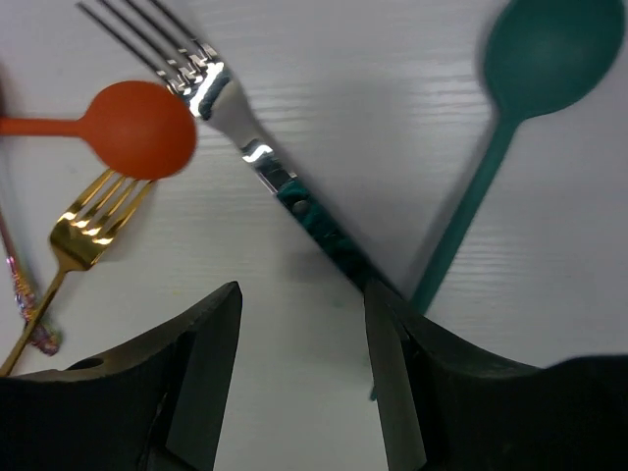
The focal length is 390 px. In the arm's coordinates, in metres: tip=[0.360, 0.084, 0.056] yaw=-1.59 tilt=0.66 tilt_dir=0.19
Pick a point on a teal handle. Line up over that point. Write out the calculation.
Teal handle: pixel (320, 225)
Going straight down, the gripper lands at: (315, 265)
Gap right in the image ~ 0.005 m
Gap up in the image ~ 0.021 m
Image right, in the arm's axes = (cos(yaw), sin(yaw)) = (cos(-1.59), sin(-1.59)) = (-0.019, -1.000)
Image up, in the arm's axes = (-sin(yaw), cos(yaw)) = (1.000, -0.019)
Move = gap right * image right + gap up * image up = 0.005 * (-0.019, -1.000) + 0.021 * (1.000, -0.019) = (0.021, -0.005) m
Goal = tip + move = (0.360, 0.084) + (0.021, -0.005) = (0.381, 0.079) m
Length of the move = sqrt(0.021**2 + (-0.005)**2) = 0.022 m
Lined up before moving (within 0.02 m)? 0.022 >= 0.02, so no
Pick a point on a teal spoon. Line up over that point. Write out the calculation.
Teal spoon: pixel (543, 56)
Going straight down, the gripper lands at: (315, 265)
Gap right in the image ~ 0.083 m
Gap up in the image ~ 0.083 m
Image right, in the arm's axes = (cos(yaw), sin(yaw)) = (cos(-1.59), sin(-1.59)) = (-0.019, -1.000)
Image up, in the arm's axes = (-sin(yaw), cos(yaw)) = (1.000, -0.019)
Move = gap right * image right + gap up * image up = 0.083 * (-0.019, -1.000) + 0.083 * (1.000, -0.019) = (0.081, -0.085) m
Goal = tip + move = (0.360, 0.084) + (0.081, -0.085) = (0.441, -0.001) m
Length of the move = sqrt(0.081**2 + (-0.085)**2) = 0.117 m
Lined up before moving (within 0.02 m)? 0.117 >= 0.02, so no
